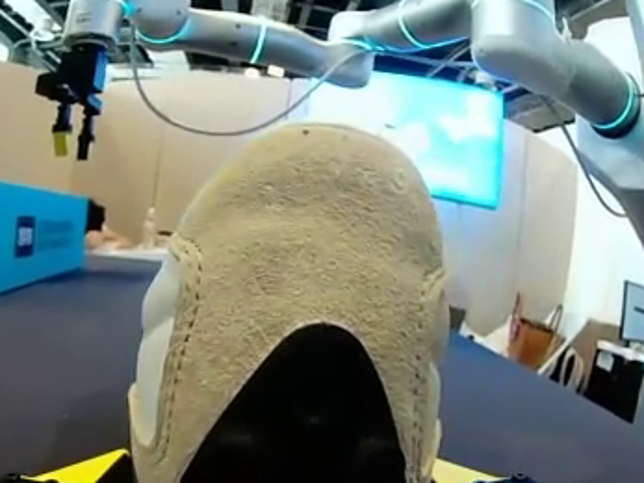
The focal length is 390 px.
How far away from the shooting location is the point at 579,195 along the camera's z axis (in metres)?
2.692

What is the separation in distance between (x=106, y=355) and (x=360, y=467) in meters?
0.258

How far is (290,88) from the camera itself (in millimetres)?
2341

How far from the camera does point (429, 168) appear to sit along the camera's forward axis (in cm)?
196.0

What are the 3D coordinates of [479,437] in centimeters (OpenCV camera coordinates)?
(10.5, 11.9, 21.4)

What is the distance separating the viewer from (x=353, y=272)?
0.078 meters

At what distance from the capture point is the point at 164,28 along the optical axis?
0.591m

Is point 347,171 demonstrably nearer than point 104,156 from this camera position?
Yes

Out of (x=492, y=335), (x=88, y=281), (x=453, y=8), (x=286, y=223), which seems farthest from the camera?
(x=492, y=335)

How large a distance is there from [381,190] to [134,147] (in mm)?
2696

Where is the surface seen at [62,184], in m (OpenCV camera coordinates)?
(-1.795, -0.476, 2.322)

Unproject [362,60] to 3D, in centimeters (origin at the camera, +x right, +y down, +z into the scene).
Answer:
(9.3, -37.9, 75.8)

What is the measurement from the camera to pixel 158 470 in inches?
2.62

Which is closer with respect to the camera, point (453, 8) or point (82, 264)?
point (453, 8)

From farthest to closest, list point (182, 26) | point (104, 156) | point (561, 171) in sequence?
point (561, 171), point (104, 156), point (182, 26)

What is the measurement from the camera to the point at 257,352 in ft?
0.230

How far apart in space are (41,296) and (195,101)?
2249mm

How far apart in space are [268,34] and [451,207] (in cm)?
178.2

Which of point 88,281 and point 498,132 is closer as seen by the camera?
point 88,281

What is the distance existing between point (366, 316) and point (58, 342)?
0.956ft

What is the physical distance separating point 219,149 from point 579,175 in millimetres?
2777

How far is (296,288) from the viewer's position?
0.244 feet

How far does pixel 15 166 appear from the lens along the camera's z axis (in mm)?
1960
